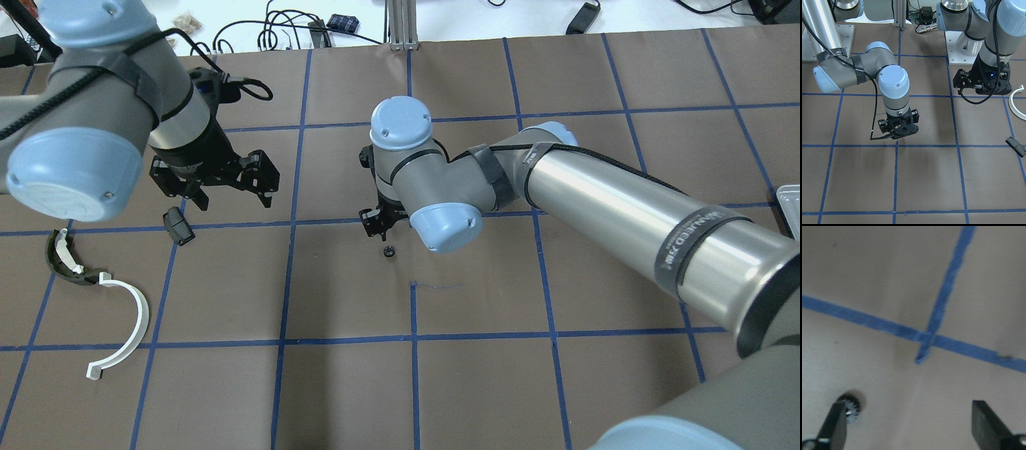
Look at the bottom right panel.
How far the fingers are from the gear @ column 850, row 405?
2.6 in
